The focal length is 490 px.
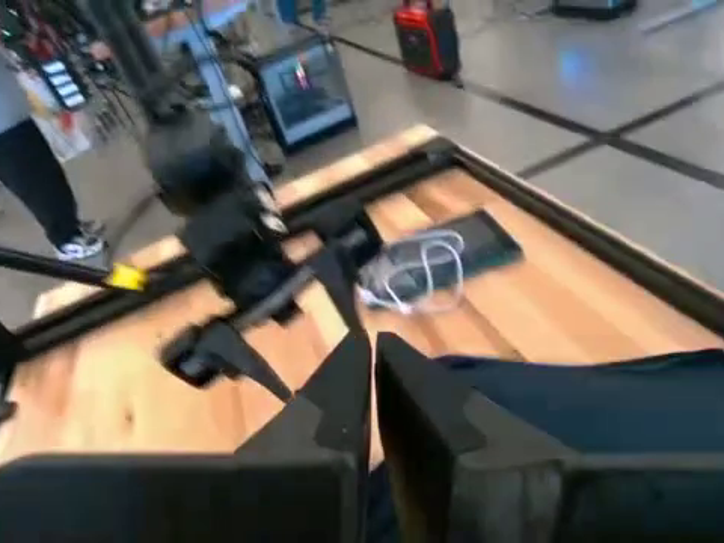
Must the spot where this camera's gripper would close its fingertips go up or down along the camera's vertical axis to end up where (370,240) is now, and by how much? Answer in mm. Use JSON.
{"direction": "up", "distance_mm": 43}

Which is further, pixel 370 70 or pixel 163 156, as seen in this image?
pixel 370 70

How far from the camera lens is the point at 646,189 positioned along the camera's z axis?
67.77 inches

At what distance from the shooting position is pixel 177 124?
13.65 inches

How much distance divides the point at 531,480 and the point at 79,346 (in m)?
0.76

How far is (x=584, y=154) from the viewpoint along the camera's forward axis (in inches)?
77.90

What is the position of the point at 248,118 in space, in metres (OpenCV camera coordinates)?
(-0.686, -0.918, 2.902)

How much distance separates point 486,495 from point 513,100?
2694 mm

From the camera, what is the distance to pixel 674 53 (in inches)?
94.09

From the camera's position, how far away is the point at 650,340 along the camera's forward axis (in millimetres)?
450

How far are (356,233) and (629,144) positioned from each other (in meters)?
1.93

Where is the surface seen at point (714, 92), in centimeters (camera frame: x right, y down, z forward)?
(140.5, -71.6, 205.8)

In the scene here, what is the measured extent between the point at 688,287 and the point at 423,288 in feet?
0.82

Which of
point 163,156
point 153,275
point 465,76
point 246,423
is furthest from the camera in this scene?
point 465,76

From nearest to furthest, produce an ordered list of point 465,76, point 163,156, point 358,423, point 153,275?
point 358,423 → point 163,156 → point 153,275 → point 465,76

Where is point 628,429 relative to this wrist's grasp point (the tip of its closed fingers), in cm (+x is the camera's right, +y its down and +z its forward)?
(18.1, 9.1, 24.3)

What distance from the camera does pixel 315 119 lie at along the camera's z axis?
9.124ft

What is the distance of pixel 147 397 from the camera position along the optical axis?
556 mm

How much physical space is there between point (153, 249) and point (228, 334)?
21.67 inches

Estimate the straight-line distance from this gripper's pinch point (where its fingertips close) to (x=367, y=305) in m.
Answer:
0.47

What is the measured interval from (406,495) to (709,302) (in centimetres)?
46.8

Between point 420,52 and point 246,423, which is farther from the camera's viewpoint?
point 420,52

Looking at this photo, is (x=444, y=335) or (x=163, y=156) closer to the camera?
(x=163, y=156)

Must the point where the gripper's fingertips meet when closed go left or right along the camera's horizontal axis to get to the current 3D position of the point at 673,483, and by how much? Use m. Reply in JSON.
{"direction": "right", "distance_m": 0.020}

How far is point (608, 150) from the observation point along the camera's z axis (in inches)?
76.69

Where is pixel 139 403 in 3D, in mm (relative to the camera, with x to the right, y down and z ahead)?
(-259, 153, 553)

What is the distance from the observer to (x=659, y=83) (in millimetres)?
2224
